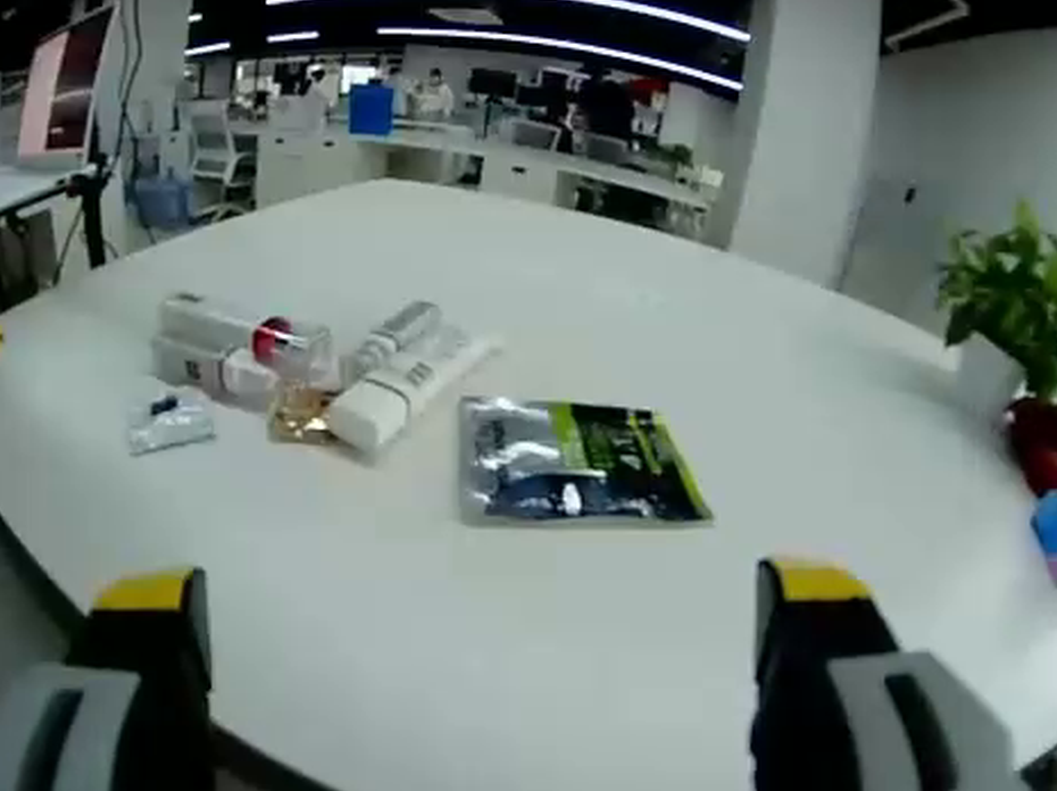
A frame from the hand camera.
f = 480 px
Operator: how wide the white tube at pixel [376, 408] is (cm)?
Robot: I'd say 4.0 centimetres.
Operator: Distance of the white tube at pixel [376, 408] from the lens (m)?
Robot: 0.280 metres or so.
